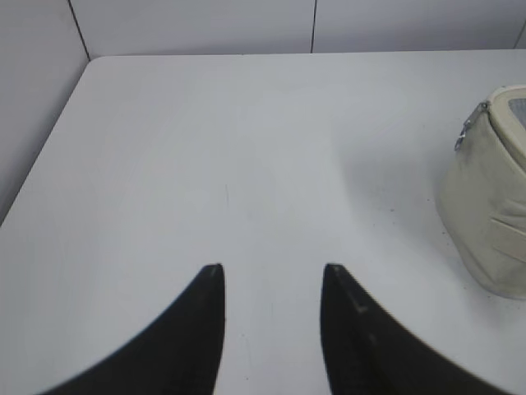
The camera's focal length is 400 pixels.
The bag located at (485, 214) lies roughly 30.7cm from the fingertips.
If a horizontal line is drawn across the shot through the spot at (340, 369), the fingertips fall above it.
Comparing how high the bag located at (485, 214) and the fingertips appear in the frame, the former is higher.
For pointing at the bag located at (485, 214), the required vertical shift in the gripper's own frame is down.
